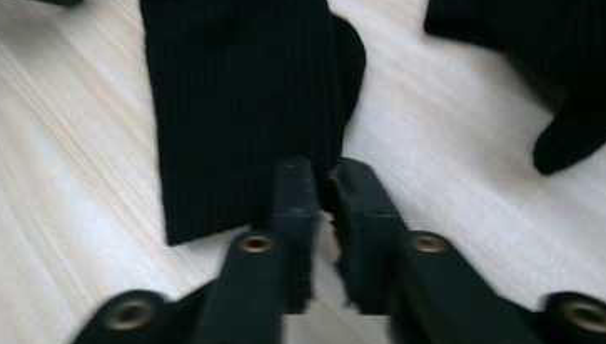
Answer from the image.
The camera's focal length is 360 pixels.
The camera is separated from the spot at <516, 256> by 118 millimetres.
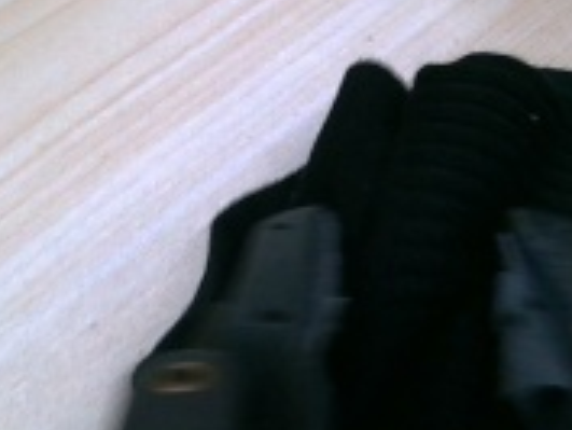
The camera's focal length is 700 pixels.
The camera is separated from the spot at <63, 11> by 155 millimetres.
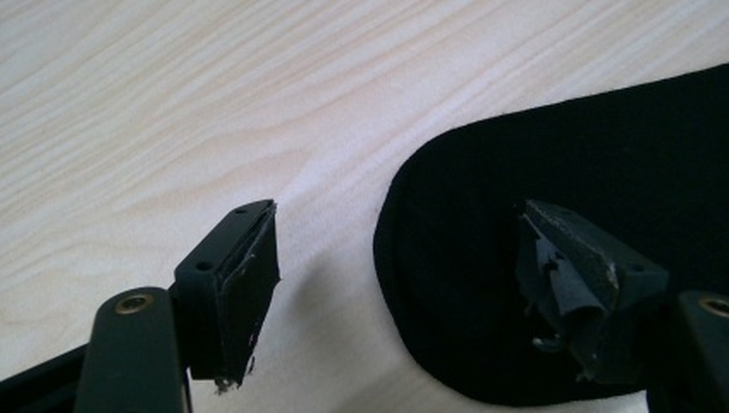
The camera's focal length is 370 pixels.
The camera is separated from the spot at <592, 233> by 76 millimetres.
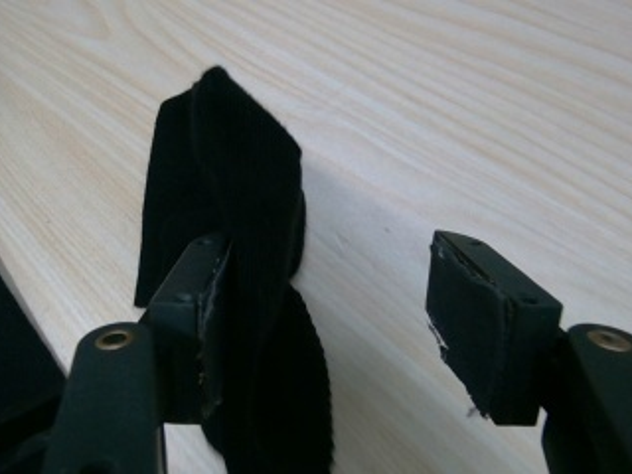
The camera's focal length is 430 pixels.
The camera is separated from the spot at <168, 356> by 70 millimetres.
